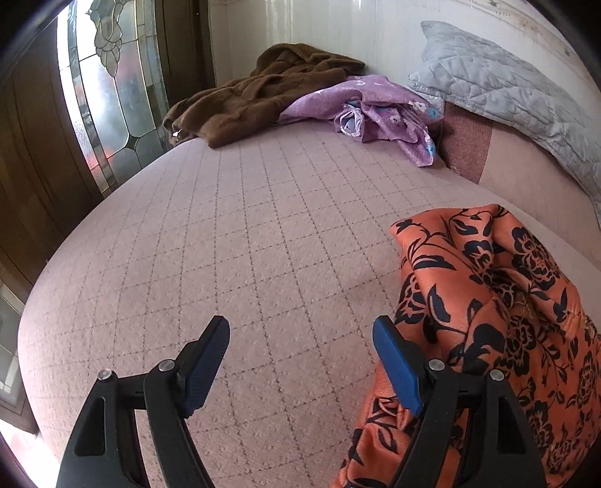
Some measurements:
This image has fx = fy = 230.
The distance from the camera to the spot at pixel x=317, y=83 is 38.0 cm.
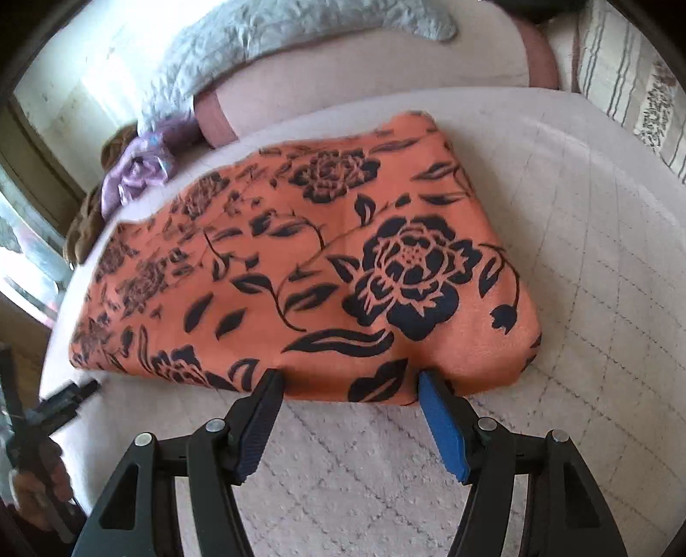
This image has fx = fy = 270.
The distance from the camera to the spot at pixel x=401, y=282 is 11.8 cm.
